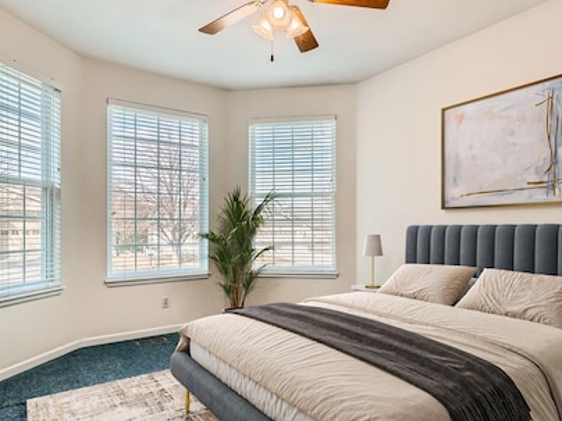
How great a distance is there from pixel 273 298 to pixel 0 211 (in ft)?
9.01

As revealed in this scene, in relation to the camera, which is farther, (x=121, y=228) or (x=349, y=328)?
(x=121, y=228)

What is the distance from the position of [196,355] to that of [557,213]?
2710 millimetres

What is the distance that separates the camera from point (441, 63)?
3724 millimetres

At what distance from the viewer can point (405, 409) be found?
1.28 metres

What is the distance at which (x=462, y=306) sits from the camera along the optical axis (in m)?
2.71

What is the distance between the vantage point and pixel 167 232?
4506mm

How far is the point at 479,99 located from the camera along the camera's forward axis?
11.1 feet

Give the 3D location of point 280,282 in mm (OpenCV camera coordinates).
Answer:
(-1, 851, 4687)

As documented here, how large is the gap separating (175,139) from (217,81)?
31.7 inches

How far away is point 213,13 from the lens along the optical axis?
10.5 ft

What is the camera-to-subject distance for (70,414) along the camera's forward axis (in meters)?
2.55

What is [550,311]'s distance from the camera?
2.28 metres

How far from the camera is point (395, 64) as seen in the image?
13.6ft

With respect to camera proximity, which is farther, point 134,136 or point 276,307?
point 134,136

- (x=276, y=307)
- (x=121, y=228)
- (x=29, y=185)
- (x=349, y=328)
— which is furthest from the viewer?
(x=121, y=228)

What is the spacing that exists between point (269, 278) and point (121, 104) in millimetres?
2438

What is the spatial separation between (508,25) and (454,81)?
570 millimetres

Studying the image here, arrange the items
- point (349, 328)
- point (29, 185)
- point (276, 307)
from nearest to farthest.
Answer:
point (349, 328) → point (276, 307) → point (29, 185)

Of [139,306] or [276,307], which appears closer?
[276,307]

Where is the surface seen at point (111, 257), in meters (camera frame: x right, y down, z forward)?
(-1.72, 0.49, 4.18)

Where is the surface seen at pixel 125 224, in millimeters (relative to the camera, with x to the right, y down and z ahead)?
(-1606, 153, 4271)

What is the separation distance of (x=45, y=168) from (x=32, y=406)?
2.00 m
